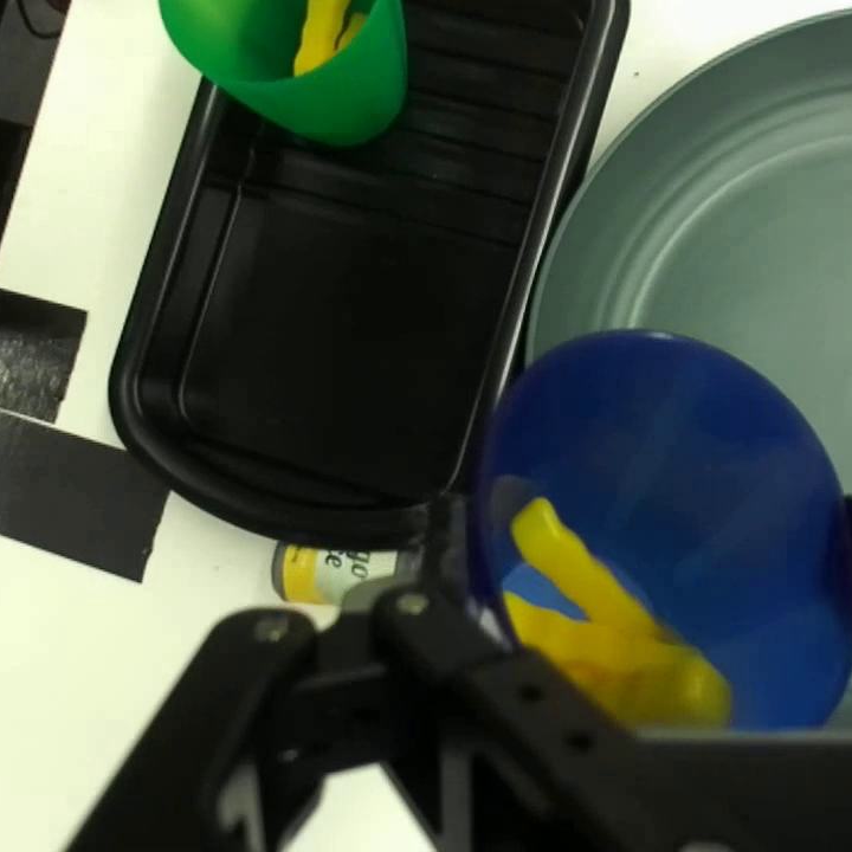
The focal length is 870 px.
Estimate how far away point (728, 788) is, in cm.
8.9
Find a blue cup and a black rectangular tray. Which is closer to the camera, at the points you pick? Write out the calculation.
Blue cup: pixel (644, 430), depth ≈ 18.2 cm
Black rectangular tray: pixel (323, 333), depth ≈ 34.6 cm
Comparison: 18.2 < 34.6
Closer: blue cup
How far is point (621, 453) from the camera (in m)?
0.186
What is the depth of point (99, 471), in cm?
35.9
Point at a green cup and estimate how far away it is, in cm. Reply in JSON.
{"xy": [334, 104], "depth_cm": 30.1}
